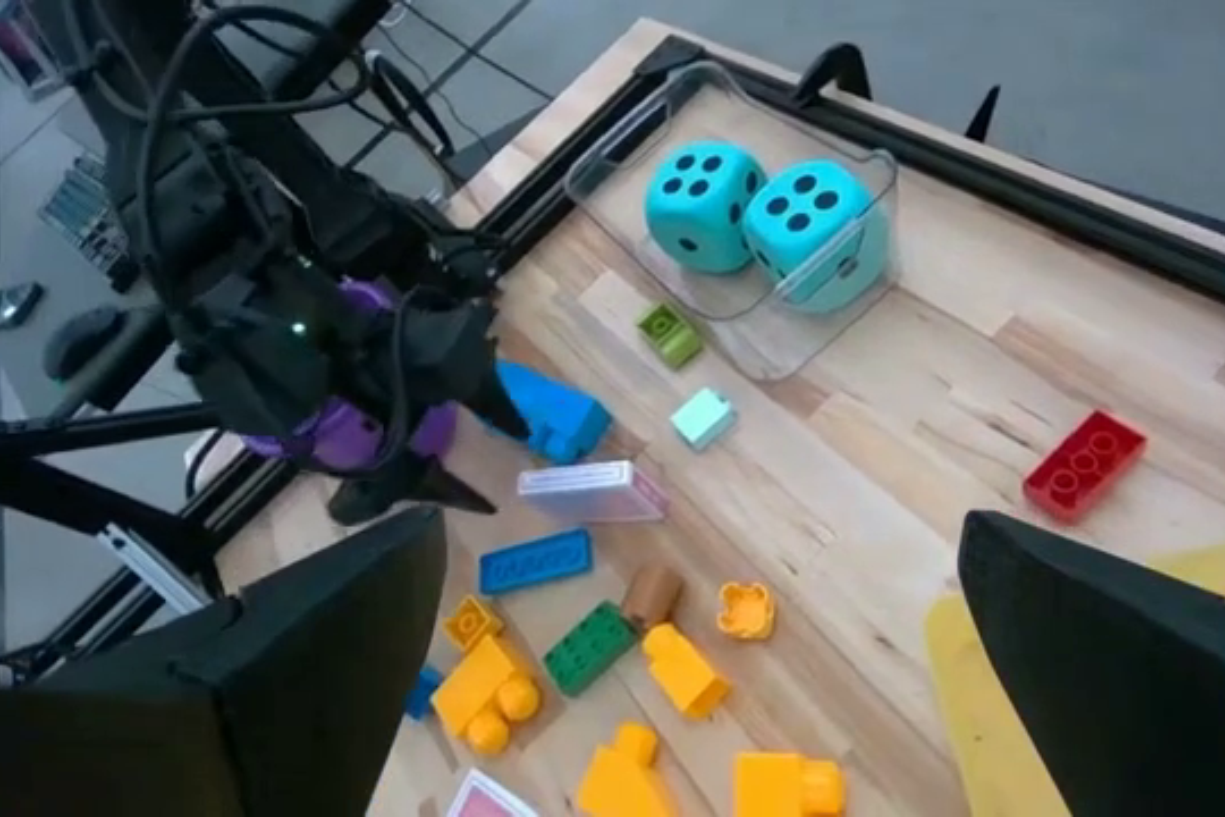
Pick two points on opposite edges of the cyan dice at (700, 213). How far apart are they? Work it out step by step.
Actual size ≈ 10.5 cm
Edges: (689, 269), (715, 142)
Apparent size = √((715 - 689)² + (269 - 142)²) = 130 px
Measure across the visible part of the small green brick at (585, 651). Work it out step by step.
Actual size ≈ 6.3 cm
Edges: (556, 679), (623, 617)
Apparent size = √((623 - 556)² + (679 - 617)²) = 91 px
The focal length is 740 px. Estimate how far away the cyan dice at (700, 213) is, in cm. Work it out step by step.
Distance = focal length × actual size / apparent size = 740 × 10.5 / 130 = 59.8 cm
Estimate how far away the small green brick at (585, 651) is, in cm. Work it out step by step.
Distance = focal length × actual size / apparent size = 740 × 6.3 / 91 = 51.2 cm
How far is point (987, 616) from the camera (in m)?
0.100
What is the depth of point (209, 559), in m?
0.760
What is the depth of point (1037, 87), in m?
1.688
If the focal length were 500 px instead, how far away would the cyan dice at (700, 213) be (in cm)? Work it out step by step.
Distance = focal length × actual size / apparent size = 500 × 10.5 / 130 = 40.4 cm
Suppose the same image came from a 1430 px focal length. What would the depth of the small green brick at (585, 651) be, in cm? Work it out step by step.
Distance = focal length × actual size / apparent size = 1430 × 6.3 / 91 = 99.0 cm
